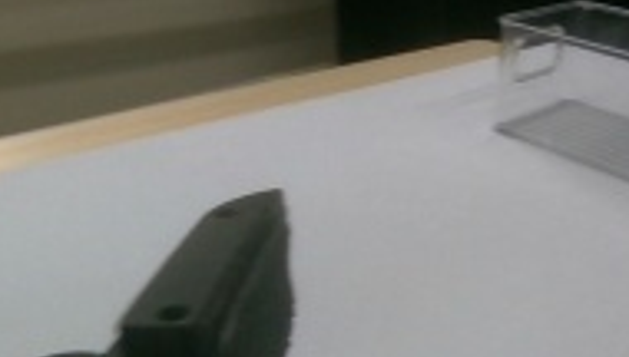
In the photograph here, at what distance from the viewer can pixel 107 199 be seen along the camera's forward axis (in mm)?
373

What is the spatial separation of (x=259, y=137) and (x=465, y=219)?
149mm

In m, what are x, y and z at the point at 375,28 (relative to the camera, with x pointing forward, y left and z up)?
(1.551, -0.136, 0.323)

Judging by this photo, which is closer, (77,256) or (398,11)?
(77,256)

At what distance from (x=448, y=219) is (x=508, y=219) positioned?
0.030 metres

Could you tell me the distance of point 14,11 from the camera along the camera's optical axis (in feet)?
4.791

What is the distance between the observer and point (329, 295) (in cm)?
29.7

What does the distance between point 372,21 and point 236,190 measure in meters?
1.228

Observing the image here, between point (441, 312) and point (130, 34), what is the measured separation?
4.775 feet

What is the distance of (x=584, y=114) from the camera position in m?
0.400

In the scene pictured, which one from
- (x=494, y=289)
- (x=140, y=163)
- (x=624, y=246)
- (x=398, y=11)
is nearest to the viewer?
(x=494, y=289)

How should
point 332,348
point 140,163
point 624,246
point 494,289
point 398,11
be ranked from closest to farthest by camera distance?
point 332,348
point 494,289
point 624,246
point 140,163
point 398,11

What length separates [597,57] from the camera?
37.7 cm

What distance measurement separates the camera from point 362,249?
1.077 feet

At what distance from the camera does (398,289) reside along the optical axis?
30.1 cm

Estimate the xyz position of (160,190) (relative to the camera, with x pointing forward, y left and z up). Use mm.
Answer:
(383, 77, -6)

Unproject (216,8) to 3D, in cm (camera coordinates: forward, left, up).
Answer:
(173.1, 21.9, 39.6)

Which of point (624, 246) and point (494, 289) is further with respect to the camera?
point (624, 246)

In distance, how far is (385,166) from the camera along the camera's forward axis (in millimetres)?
409

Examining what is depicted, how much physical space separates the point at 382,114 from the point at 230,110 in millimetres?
127

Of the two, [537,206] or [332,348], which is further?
[537,206]

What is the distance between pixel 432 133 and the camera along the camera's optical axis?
17.82 inches

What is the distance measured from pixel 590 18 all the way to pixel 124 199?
1.043ft
